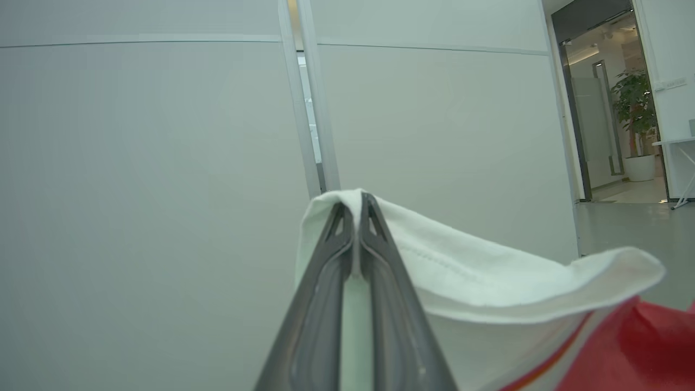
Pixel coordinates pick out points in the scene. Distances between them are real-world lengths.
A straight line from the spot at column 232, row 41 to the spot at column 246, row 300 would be 597 mm long.
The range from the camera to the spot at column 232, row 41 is 593 mm.
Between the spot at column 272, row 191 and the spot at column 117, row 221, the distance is 314 mm.
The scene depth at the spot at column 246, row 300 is 600 mm.
